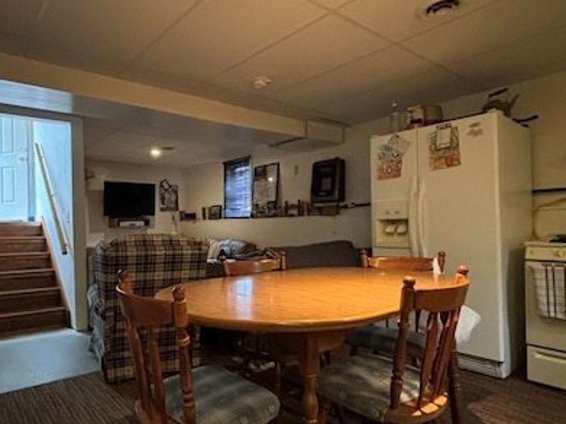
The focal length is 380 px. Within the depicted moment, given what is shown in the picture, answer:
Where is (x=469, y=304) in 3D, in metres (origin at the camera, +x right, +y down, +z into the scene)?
(1.29, 0.67, 2.89)

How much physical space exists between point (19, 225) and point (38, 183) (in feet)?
2.10

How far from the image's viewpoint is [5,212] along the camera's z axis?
210 inches

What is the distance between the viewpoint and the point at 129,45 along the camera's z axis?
2.23 meters

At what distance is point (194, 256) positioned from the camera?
2.63 metres

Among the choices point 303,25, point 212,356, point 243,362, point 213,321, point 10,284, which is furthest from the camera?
point 10,284

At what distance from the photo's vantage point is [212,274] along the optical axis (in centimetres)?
303

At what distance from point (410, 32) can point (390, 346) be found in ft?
5.87

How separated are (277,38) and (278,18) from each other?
0.23 m

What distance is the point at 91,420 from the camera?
6.27 feet

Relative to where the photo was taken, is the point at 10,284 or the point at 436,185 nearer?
the point at 436,185

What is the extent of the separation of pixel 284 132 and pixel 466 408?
2807 millimetres

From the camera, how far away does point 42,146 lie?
439 cm

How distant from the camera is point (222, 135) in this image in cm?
390

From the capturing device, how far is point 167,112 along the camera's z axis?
9.93ft

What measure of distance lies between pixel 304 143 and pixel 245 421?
3.74 meters

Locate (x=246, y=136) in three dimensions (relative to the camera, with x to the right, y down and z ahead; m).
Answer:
(-0.43, -0.80, 4.04)

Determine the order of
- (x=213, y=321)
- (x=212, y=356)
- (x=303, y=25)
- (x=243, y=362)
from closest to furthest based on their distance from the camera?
(x=213, y=321) → (x=243, y=362) → (x=303, y=25) → (x=212, y=356)

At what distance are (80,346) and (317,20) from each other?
10.4 ft

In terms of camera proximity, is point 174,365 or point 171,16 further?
point 174,365

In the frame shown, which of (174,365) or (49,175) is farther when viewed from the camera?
(49,175)

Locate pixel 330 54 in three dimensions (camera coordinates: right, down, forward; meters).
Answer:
(0.29, -1.04, 2.60)

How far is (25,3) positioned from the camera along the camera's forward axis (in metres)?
1.71
